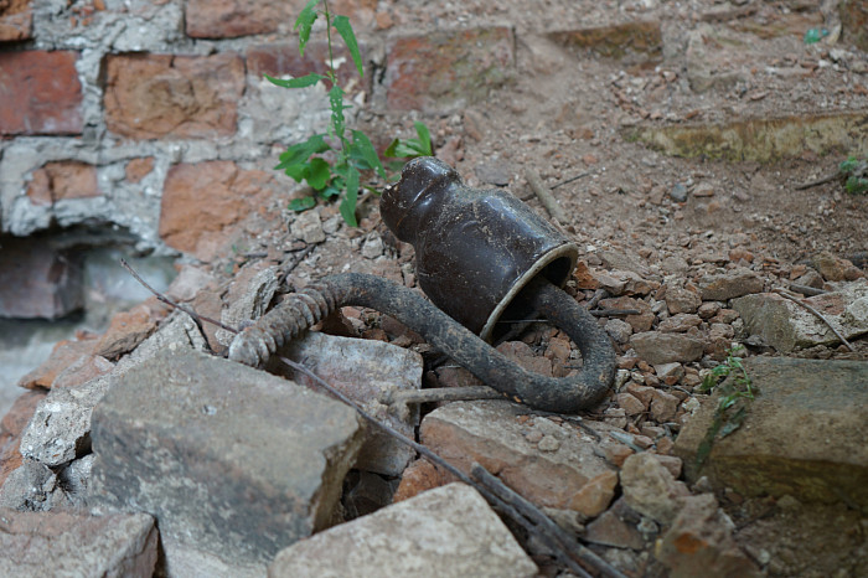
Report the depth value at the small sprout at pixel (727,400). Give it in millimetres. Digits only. 502
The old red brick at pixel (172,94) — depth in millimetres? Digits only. 813
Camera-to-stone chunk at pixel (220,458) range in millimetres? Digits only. 464
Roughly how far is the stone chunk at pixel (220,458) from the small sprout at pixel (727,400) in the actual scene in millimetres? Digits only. 279
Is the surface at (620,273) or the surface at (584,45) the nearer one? surface at (620,273)
